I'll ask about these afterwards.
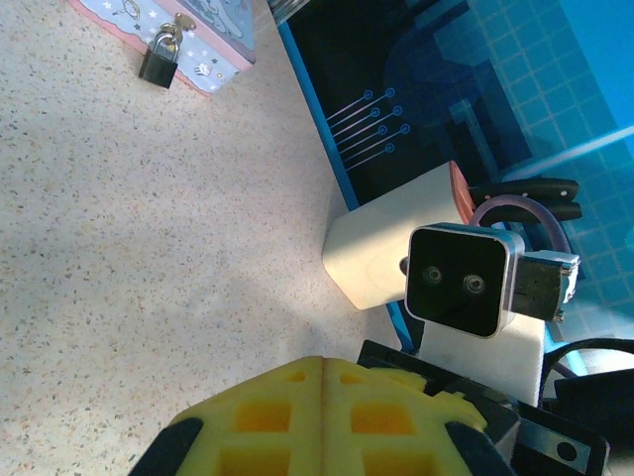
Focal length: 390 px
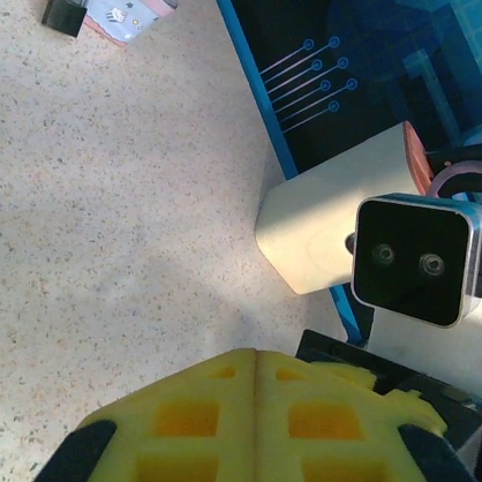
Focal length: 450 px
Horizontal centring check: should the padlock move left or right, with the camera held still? Right.
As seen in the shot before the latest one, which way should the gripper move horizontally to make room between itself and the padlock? Right.
